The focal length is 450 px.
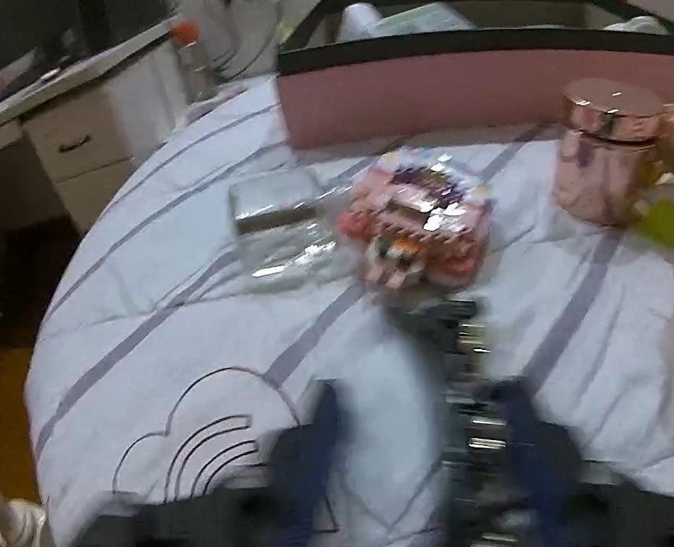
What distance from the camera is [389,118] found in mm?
245

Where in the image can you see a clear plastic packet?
(277, 219)

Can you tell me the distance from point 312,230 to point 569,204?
0.110 metres

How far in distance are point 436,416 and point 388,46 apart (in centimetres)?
19.0

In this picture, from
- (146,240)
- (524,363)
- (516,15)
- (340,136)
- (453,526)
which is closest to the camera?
(453,526)

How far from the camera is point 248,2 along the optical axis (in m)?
1.193

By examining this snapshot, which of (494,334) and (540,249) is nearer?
(494,334)

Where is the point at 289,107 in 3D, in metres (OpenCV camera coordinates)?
(-0.030, -0.094, 0.244)

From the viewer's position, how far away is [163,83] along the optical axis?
3.719ft

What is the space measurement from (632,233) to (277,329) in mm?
144

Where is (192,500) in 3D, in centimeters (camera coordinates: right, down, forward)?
(-2.9, 4.2, 7.4)

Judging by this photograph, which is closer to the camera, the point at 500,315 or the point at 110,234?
the point at 500,315

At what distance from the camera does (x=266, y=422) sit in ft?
0.407

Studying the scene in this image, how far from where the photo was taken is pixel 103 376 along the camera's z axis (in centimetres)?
15.1

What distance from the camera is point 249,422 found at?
125 millimetres

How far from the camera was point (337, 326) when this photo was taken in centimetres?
14.7

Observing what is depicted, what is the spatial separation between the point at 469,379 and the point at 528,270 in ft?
0.182

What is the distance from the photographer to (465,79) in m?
0.224
